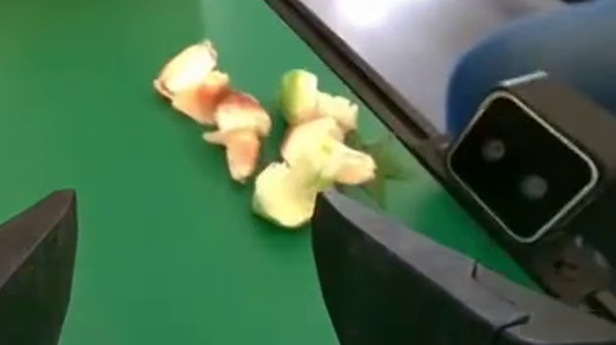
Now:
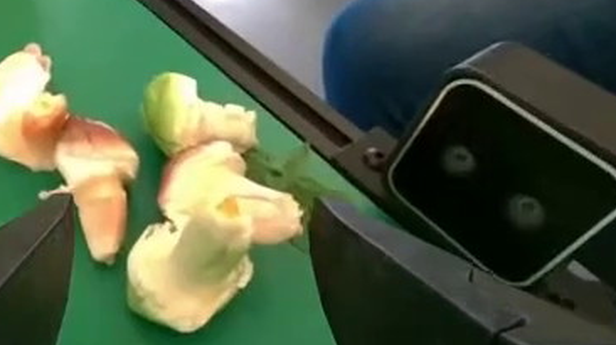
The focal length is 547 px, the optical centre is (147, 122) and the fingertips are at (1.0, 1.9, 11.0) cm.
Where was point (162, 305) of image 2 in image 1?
[274, 209]
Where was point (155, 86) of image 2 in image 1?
[288, 77]
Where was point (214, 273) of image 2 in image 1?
[311, 193]
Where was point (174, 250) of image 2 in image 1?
[286, 179]
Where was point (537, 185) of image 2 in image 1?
[546, 170]
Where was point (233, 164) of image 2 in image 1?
[334, 133]
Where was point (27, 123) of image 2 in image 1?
[201, 90]
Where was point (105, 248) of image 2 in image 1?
[242, 172]
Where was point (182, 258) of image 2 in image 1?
[291, 183]
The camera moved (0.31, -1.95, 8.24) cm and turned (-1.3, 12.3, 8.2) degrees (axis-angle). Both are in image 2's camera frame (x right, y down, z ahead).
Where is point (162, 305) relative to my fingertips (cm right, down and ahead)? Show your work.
Match in image 1: (274, 209)
Lens distortion: small
Corrected for the turn = (274, 209) rotated by (1.3, -12.3, -8.2) degrees = (164, 184)
Shift in y = 184 - 305 = -121 px
Pixels from centre = 184 - 122 = 62 px
Depth = (focal length × move down - pixels from centre × move ahead) / shift = (547 × (-1.95) - 62 × 8.24) / (-121) = (-1066.65 - 510.88) / (-121) = -1577.53 / (-121) = 13.0 cm
Right of the camera = (x - centre x) × depth / focal length = (162 - 147) × 13.0 / 547 = 0.4 cm
Down from the camera = (y - centre y) × depth / focal length = (305 - 122) × 13.0 / 547 = 4.3 cm
Offset = (right, down, depth) - fingertips = (0.4, 4.3, 13.0) - (1.0, 1.9, 11.0) = (-0.6, 2.4, 2.0) cm
Would closing now pinch that exact spot? no
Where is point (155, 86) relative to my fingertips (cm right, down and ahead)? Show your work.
Match in image 1: (288, 77)
Lens distortion: small
Corrected for the turn = (288, 77) rotated by (1.3, -12.3, -8.2) degrees = (160, 55)
Shift in y = 55 - 86 = -31 px
Pixels from centre = 55 - 122 = -67 px
Depth = (focal length × move down - pixels from centre × move ahead) / shift = (547 × (-1.95) - (-67) × 8.24) / (-31) = (-1066.65 - (-552.08)) / (-31) = -514.57 / (-31) = 16.6 cm
Right of the camera = (x - centre x) × depth / focal length = (155 - 147) × 16.6 / 547 = 0.2 cm
Down from the camera = (y - centre y) × depth / focal length = (86 - 122) × 16.6 / 547 = -1.1 cm
Offset = (right, down, depth) - fingertips = (0.2, -1.1, 16.6) - (1.0, 1.9, 11.0) = (-0.8, -3.0, 5.6) cm
Would closing now pinch that exact spot? no
